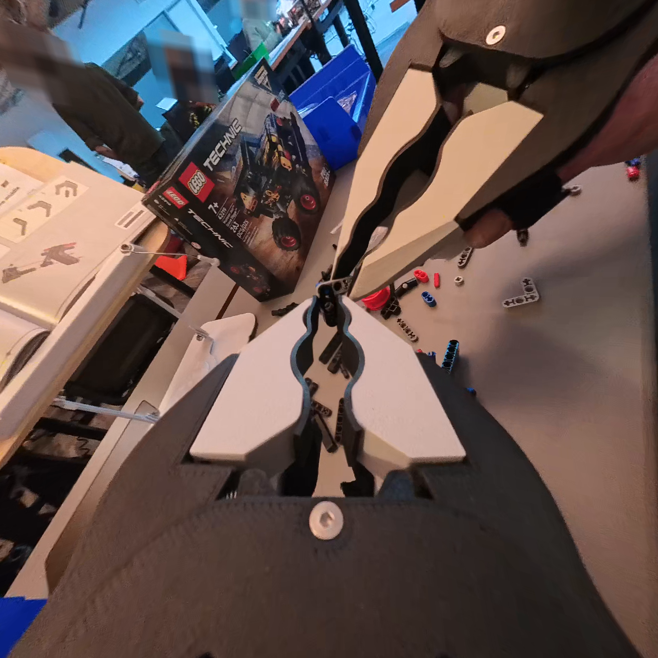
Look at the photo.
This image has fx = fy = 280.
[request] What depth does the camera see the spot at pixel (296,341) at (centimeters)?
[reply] 10.0cm
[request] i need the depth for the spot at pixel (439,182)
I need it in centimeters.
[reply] 11.3cm
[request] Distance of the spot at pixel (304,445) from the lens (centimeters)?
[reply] 24.1cm
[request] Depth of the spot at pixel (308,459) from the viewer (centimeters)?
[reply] 24.0cm
